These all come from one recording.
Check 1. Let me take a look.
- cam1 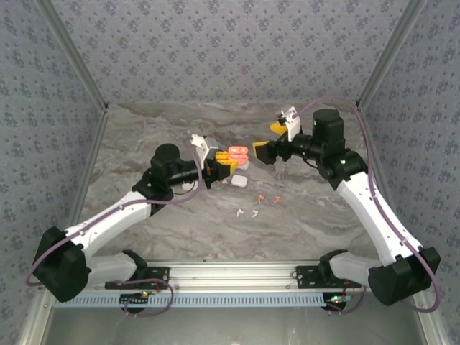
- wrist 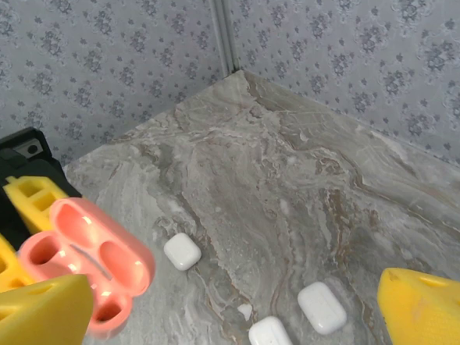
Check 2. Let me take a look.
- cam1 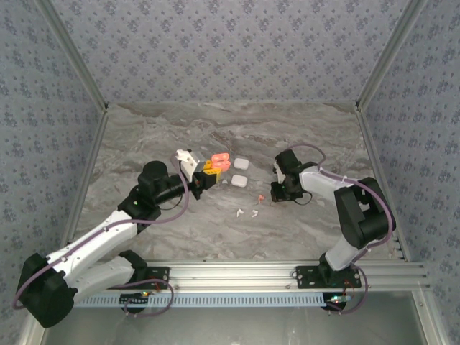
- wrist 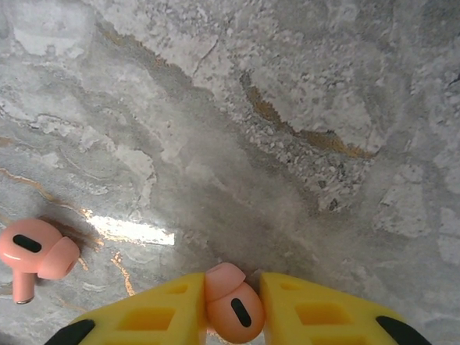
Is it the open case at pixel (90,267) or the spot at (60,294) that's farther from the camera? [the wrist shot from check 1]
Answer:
the open case at pixel (90,267)
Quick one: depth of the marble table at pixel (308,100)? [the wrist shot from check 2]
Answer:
0.078m
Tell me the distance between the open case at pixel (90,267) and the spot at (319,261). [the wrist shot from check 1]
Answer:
0.362m
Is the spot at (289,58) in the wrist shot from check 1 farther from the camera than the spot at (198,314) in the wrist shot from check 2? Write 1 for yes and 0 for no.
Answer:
1
